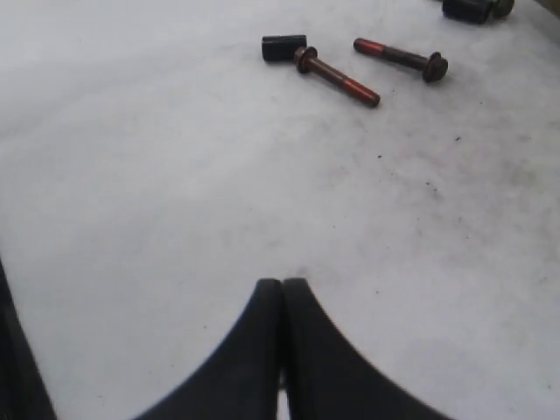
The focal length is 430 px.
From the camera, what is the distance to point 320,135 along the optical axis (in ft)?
0.922

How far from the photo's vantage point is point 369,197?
24.6cm

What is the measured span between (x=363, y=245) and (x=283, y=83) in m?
0.149

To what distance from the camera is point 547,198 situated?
0.235 m

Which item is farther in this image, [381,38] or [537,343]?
[381,38]

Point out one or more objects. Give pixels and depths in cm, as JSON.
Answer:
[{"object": "sleeve", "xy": [284, 48], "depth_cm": 32.8}]

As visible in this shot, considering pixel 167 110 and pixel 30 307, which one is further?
pixel 167 110

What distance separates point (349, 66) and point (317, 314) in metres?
0.264

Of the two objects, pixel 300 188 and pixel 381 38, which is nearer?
pixel 300 188

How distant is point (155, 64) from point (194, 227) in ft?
0.561

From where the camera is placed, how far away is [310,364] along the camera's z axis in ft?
0.247

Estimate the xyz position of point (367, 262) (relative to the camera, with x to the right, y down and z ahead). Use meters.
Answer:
(0.045, 0.037, 0.220)

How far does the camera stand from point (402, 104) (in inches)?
11.49

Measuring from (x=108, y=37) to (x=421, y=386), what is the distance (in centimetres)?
36.5

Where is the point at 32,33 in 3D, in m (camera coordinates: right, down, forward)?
(-0.230, -0.146, 0.400)

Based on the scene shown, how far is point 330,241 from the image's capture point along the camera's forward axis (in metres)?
0.230

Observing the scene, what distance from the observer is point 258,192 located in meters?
0.255

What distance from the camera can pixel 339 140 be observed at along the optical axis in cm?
27.7
